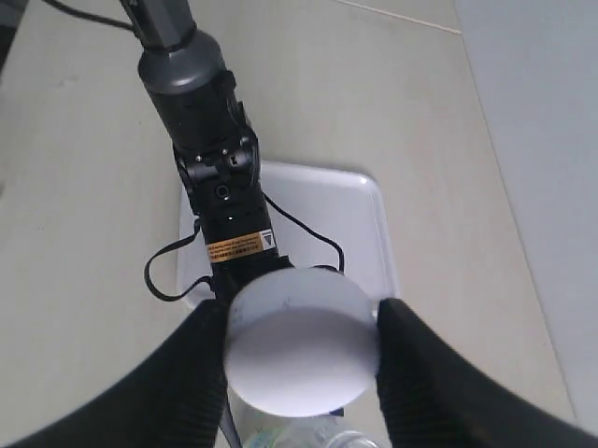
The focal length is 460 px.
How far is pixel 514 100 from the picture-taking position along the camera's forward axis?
71.6cm

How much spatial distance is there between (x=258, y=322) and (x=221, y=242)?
0.257m

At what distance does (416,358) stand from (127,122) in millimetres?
551

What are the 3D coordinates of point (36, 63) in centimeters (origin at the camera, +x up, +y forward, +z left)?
(17.6, 57.5, 32.2)

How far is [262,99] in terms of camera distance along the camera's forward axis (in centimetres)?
65.0

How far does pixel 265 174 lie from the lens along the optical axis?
587 millimetres

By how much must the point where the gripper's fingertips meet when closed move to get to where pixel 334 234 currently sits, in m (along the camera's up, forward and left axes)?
(-0.002, 0.455, -0.045)

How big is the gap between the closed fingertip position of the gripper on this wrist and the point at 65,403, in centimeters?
38.9

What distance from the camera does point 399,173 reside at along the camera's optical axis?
0.659 m

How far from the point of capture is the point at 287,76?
0.685 meters

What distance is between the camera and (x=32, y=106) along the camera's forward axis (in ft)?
1.787

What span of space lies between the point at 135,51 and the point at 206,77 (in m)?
0.383

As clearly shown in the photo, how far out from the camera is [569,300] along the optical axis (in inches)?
23.02

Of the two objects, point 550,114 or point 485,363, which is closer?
point 485,363

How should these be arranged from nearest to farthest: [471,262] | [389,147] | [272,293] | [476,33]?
[272,293]
[471,262]
[389,147]
[476,33]

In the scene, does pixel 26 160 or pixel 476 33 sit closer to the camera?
pixel 26 160

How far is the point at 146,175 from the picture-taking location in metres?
0.543

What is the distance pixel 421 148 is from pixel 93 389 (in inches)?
20.67

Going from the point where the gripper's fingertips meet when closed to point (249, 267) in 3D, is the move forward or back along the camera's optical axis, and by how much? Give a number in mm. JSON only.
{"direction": "forward", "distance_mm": 235}

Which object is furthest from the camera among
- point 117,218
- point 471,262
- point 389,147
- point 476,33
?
point 476,33

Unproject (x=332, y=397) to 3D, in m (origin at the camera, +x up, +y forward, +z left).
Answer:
(-0.031, 0.074, -0.006)

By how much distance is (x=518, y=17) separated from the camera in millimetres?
725

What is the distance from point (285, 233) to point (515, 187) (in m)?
0.373

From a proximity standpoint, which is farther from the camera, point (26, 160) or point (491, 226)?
point (491, 226)

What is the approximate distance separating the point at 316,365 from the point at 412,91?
72.3 cm

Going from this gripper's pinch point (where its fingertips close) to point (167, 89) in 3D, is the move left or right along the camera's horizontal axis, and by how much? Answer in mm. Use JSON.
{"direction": "left", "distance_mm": 85}

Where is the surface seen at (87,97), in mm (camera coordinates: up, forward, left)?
(134, 572, 259)
